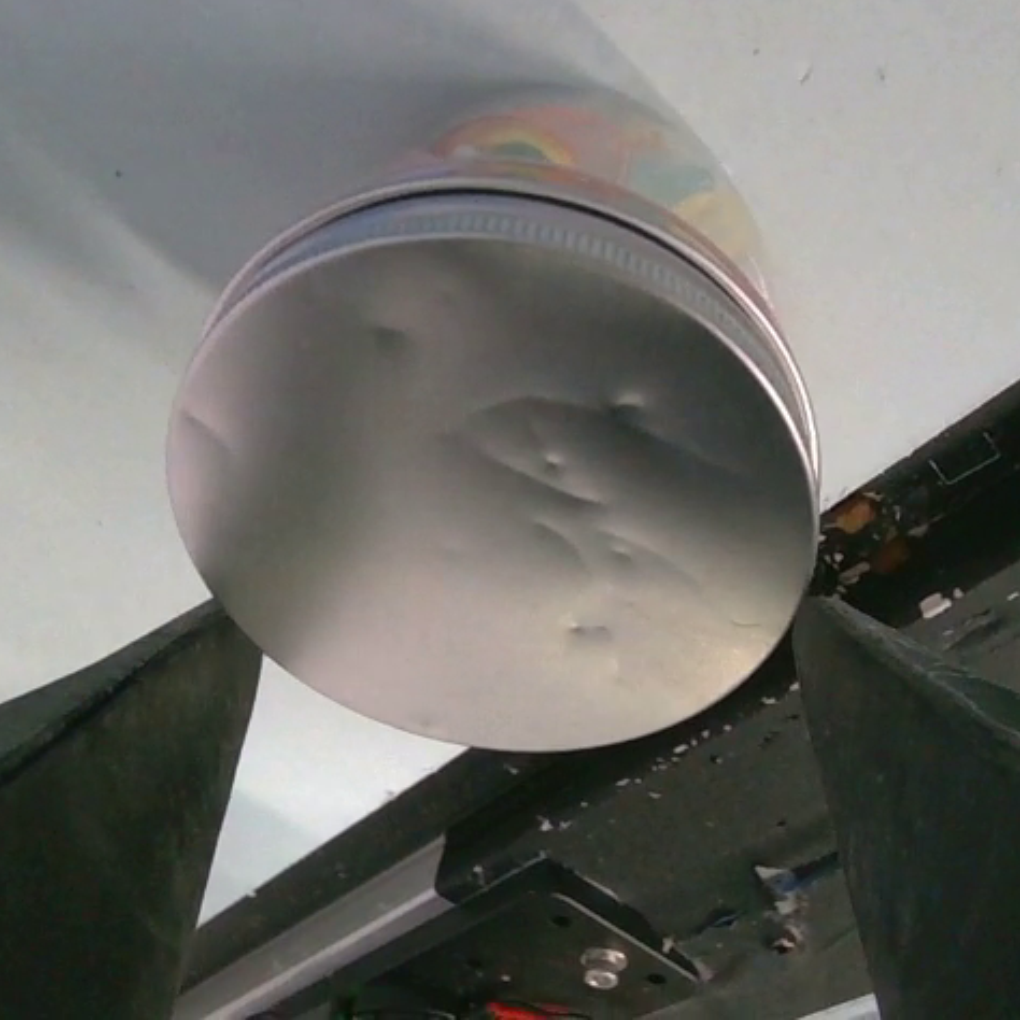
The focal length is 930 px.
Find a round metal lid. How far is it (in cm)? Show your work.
Location: (493, 465)
Endpoints: (201, 344), (796, 599)
Size in the image = √((796 - 201)² + (599 - 344)²) = 647 px
Physical size ≈ 7.8 cm
Distance from the camera = focal length × physical size / size in the image = 930 × 7.8 / 647 = 11.2 cm
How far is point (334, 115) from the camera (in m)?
0.156
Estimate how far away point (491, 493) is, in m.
0.111
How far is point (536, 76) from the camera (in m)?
0.149
